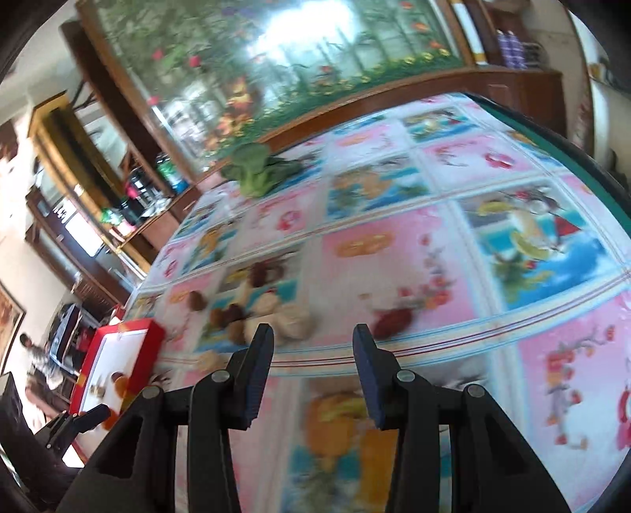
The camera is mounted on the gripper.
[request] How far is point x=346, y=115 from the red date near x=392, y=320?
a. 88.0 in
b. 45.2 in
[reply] b. 45.2 in
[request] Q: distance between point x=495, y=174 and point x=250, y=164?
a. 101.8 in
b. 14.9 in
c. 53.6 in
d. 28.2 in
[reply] b. 14.9 in
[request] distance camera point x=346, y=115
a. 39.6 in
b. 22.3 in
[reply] a. 39.6 in
